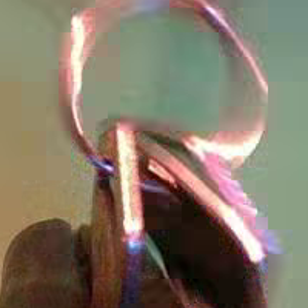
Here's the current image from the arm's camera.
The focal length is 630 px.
[INFO] camera range to the keys at (182, 198): 83 mm
[INFO] spatial distance the point at (86, 236) to the keys at (182, 198): 14 mm
[INFO] the point at (86, 236) distance to camera: 87 mm
